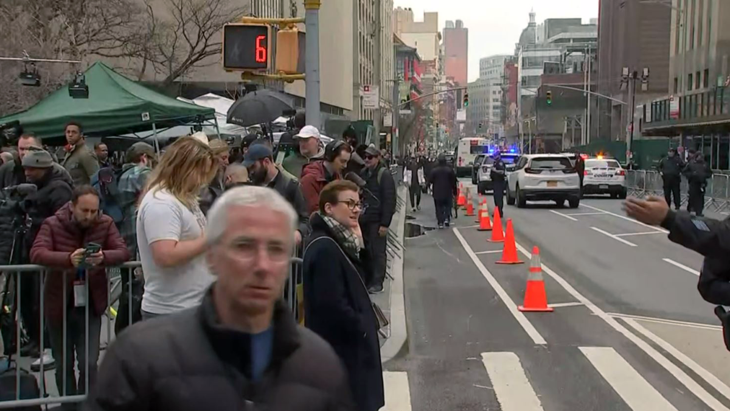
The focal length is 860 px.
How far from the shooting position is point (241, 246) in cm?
222

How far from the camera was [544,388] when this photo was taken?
24.4ft

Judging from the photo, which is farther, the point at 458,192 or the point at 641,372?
the point at 458,192

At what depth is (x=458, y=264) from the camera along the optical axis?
15547 mm

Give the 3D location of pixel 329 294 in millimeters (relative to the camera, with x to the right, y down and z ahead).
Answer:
(-198, 494, 4793)

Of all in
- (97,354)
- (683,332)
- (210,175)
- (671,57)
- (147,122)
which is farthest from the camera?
(671,57)

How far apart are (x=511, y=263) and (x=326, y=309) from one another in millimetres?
11020

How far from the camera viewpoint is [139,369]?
2057mm

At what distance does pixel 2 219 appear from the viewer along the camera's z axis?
6.81 m

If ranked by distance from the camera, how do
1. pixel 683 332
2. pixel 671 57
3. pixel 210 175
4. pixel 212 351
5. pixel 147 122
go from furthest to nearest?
pixel 671 57, pixel 147 122, pixel 683 332, pixel 210 175, pixel 212 351

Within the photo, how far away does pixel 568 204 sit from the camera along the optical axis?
30.5 metres

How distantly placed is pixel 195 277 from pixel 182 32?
35611mm

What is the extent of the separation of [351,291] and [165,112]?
8.14m

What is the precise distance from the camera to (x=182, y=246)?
13.9 ft

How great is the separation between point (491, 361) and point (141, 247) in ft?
15.9

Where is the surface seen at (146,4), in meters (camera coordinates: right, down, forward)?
(-9.42, -8.64, 37.09)

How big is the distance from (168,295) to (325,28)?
180ft

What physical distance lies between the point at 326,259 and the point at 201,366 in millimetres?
2765

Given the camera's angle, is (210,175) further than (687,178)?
No

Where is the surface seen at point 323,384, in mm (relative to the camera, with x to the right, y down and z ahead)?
(-106, 454, 2188)

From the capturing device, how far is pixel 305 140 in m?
9.16

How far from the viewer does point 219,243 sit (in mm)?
2254

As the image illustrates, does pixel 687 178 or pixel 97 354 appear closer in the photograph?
pixel 97 354
